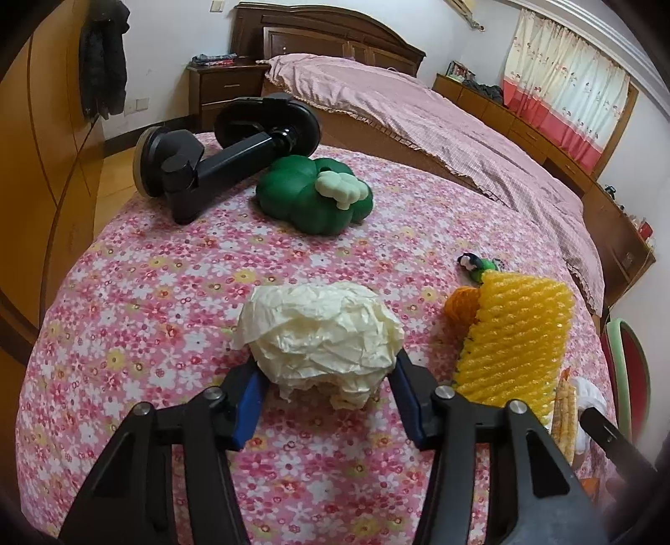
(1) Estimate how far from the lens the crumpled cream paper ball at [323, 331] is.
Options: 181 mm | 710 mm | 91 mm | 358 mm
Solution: 91 mm
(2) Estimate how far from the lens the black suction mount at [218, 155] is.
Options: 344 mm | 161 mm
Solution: 161 mm
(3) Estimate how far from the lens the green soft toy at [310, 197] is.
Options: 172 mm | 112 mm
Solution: 172 mm
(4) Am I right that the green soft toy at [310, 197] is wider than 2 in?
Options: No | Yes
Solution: Yes
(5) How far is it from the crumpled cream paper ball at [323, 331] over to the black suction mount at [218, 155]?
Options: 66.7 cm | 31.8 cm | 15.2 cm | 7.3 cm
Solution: 15.2 cm
